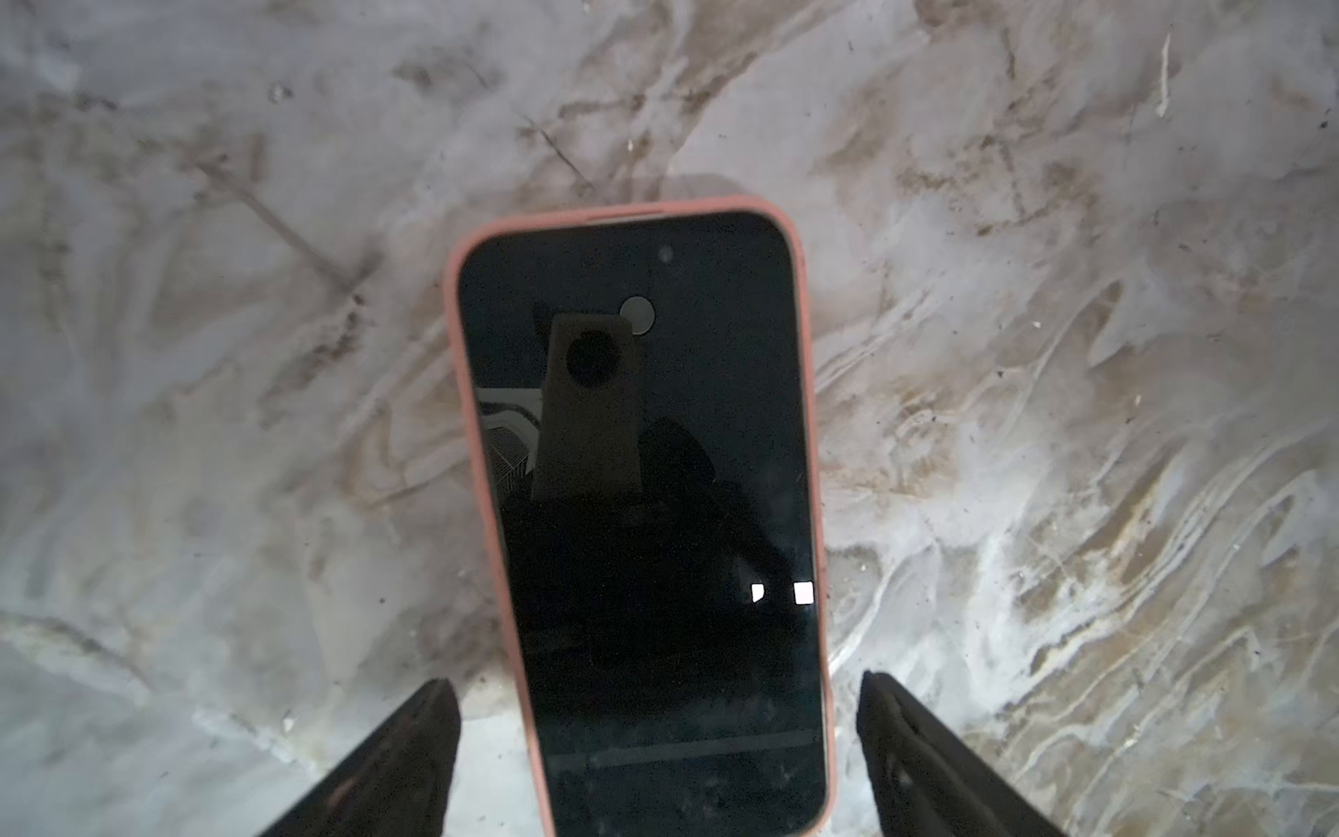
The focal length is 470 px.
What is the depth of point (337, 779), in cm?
6.8
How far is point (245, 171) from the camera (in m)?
0.09
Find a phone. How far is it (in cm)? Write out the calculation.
Location: (630, 326)
Opposite edges: (486, 539), (818, 511)
Apparent size = √((818 − 486)² + (539 − 511)²) = 333 px
Actual size ≈ 7.5 cm
Distance = focal length × actual size ÷ apparent size = 470 × 7.5 ÷ 333 = 10.6 cm
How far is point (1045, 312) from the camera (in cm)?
12.4
